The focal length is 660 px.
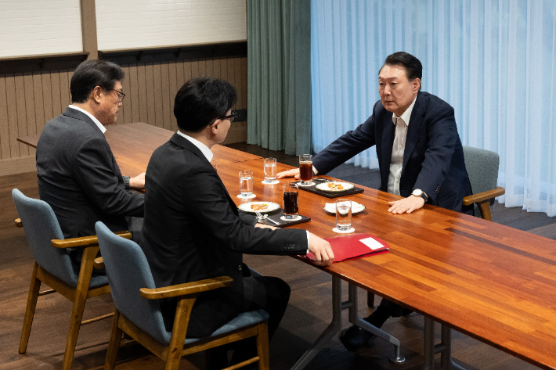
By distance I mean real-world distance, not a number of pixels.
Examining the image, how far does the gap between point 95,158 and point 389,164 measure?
5.04ft

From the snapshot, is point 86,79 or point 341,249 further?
point 86,79

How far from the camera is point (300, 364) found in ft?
9.92

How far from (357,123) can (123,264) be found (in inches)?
201

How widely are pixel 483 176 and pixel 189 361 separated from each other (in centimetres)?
181

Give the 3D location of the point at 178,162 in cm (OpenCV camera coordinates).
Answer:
(-35, -8, 233)

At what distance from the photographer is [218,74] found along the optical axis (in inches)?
318

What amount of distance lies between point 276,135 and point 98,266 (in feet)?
17.4

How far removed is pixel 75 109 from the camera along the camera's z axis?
3135 mm

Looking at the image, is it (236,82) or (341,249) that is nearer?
(341,249)

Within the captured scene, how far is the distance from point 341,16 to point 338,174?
1709mm

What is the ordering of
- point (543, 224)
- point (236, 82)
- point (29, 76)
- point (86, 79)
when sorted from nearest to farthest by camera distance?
1. point (86, 79)
2. point (543, 224)
3. point (29, 76)
4. point (236, 82)

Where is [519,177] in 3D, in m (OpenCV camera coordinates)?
(2.05, -0.07, 5.60)

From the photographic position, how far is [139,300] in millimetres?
2330

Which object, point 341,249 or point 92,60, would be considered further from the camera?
point 92,60

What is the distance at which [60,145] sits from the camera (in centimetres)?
298

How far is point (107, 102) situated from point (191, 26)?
4805mm

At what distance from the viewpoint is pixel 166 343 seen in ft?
7.71

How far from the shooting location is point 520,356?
1663mm

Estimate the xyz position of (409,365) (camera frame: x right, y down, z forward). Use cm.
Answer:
(62, 85, 312)

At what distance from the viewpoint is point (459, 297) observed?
2.01m

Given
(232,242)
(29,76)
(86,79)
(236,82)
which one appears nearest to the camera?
(232,242)

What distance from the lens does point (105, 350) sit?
329 cm
